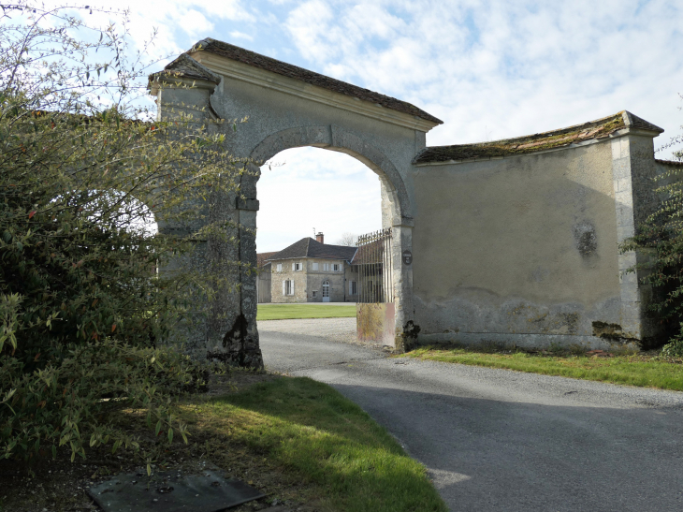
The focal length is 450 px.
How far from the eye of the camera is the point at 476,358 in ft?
25.7

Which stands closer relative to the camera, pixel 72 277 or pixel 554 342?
pixel 72 277

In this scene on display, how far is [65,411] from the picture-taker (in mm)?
2352

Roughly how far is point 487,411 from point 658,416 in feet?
5.53

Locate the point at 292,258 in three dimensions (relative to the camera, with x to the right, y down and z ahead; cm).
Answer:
(-473, 27, 4303)

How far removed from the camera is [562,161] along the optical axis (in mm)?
8500

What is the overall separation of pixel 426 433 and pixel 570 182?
619cm

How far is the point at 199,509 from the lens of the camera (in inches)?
105

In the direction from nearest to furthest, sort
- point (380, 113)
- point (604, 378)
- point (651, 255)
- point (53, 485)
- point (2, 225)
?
1. point (2, 225)
2. point (53, 485)
3. point (604, 378)
4. point (651, 255)
5. point (380, 113)

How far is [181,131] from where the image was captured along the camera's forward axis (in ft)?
18.0

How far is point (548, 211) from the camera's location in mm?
8578

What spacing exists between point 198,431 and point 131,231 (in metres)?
1.91

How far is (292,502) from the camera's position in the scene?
286 centimetres

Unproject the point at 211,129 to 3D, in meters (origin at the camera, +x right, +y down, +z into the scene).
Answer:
(-1.92, -1.87, 6.61)

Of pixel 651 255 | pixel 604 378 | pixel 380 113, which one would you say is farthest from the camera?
pixel 380 113

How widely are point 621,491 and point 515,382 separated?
3.35 m

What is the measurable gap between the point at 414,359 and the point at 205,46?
624cm

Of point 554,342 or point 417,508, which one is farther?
point 554,342

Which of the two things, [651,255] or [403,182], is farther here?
[403,182]

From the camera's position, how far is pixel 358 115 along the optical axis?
29.0ft

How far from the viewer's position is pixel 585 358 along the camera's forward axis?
7547mm

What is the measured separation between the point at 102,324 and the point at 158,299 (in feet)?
1.26

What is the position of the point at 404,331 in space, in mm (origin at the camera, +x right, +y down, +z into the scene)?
(1276, 1531, 9031)
